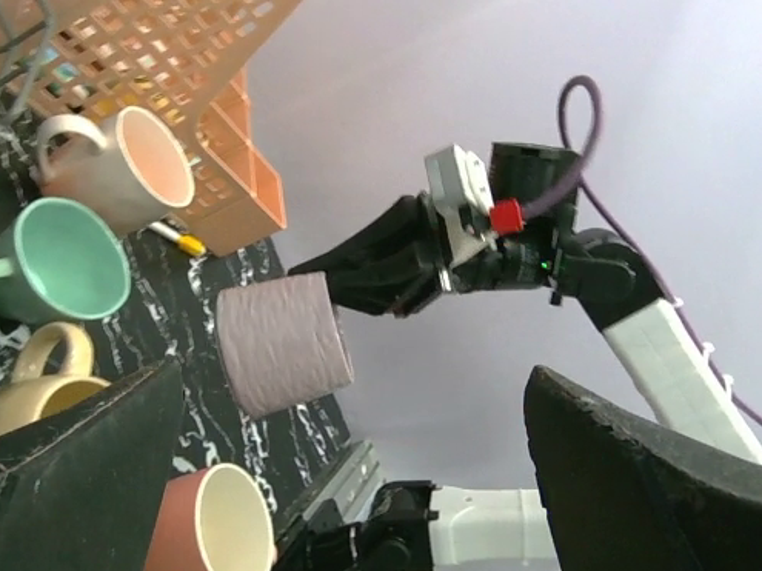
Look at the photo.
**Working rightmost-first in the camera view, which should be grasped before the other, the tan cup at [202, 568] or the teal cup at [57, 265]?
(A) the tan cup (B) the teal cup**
(A)

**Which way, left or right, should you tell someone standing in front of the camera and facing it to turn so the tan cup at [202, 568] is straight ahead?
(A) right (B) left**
(A)

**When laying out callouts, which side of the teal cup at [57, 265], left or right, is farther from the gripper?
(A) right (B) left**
(B)

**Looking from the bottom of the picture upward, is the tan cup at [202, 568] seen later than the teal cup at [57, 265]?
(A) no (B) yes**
(A)

